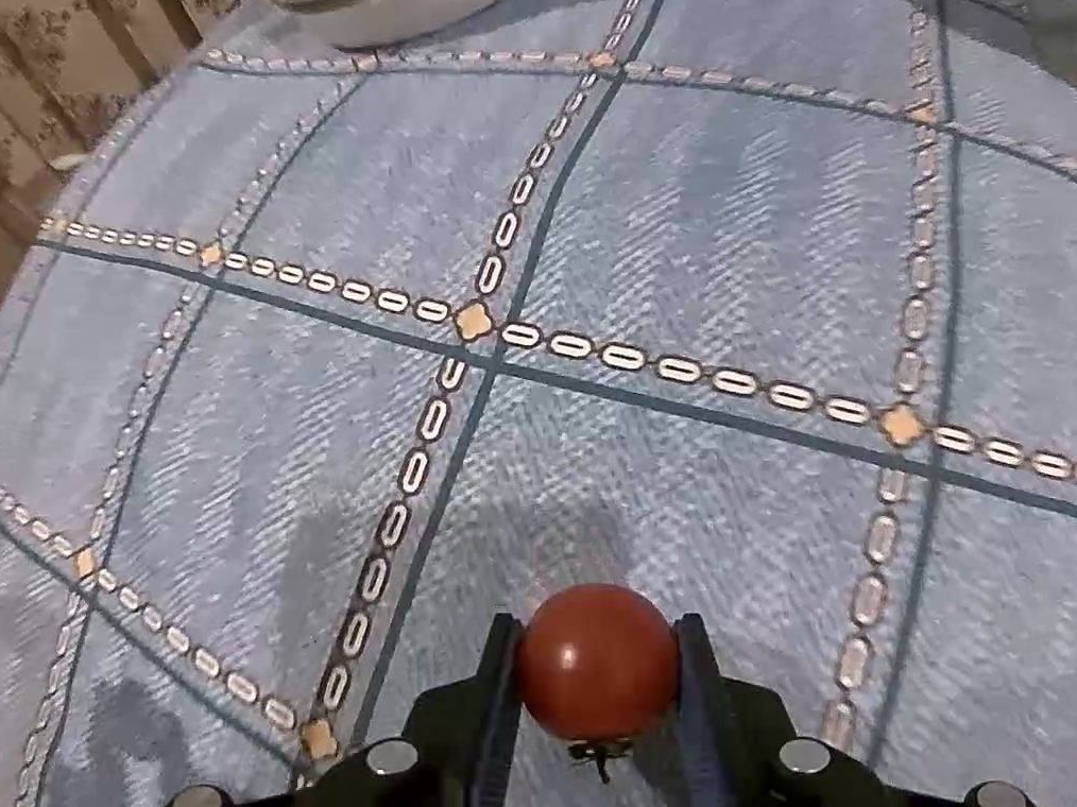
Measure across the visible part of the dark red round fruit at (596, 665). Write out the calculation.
Real size ≈ 2.7 cm
Edge pixels: (596, 584), (596, 741)
Apparent size = 741 − 584 = 157 px
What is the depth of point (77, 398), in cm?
21.0
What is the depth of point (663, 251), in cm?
19.0
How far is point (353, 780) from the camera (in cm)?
6.8
